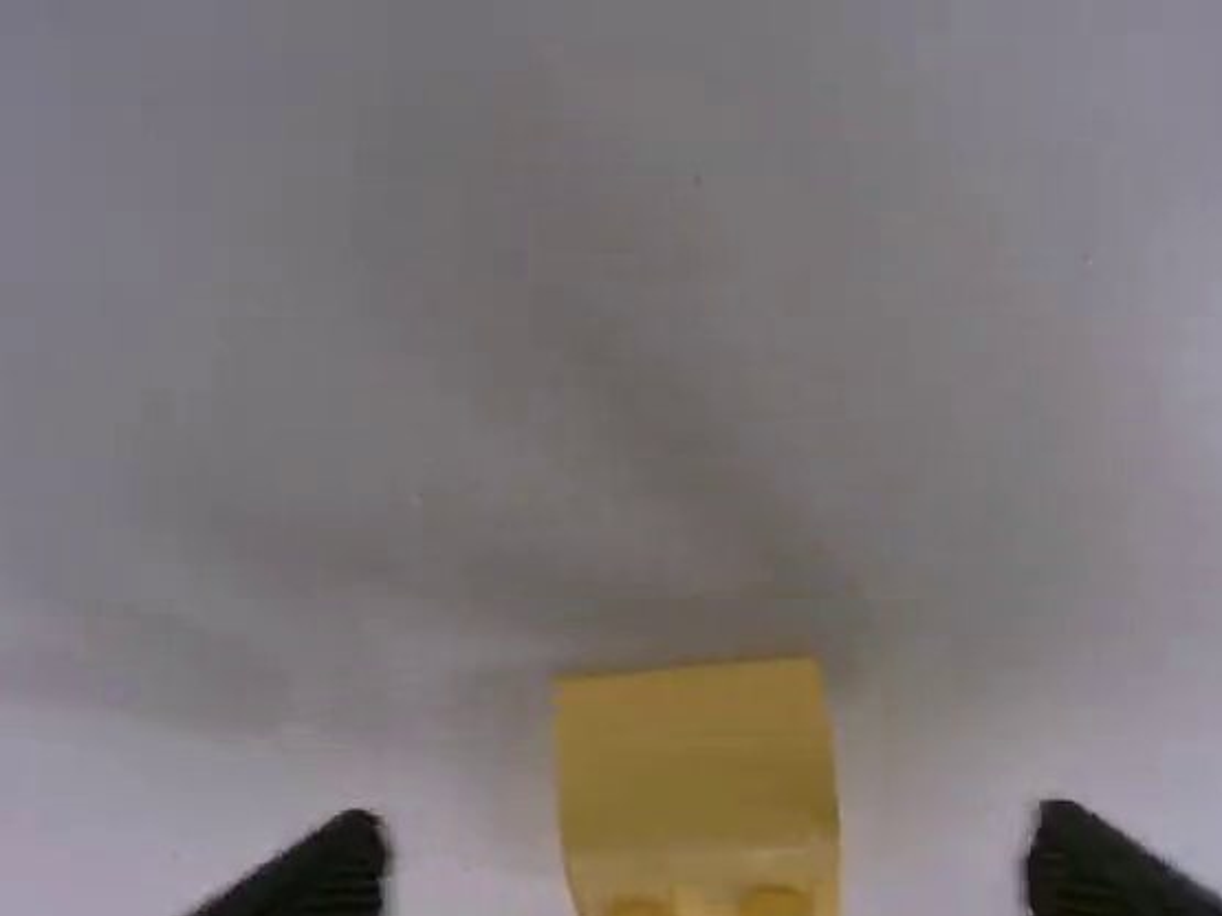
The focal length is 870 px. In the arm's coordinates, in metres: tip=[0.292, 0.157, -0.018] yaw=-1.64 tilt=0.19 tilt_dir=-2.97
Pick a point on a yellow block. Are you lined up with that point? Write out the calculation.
Yellow block: pixel (696, 773)
Where the gripper would land: (713, 855)
Offset right in the image ≈ -0.002 m
Offset up in the image ≈ 0.008 m
Image right, in the arm's axes = (cos(yaw), sin(yaw)) = (cos(-1.64), sin(-1.64)) = (-0.069, -0.998)
Image up, in the arm's axes = (-sin(yaw), cos(yaw)) = (0.998, -0.069)
Move = offset right × image right + offset up × image up = -0.002 × (-0.069, -0.998) + 0.008 × (0.998, -0.069) = (0.008, 0.001) m
New position = tip + move = (0.292, 0.157) + (0.008, 0.001) = (0.300, 0.158) m
Length of the move = √(0.008² + 0.001²) = 0.008 m
Lined up (within 0.02 m)? 0.008 < 0.02, so yes
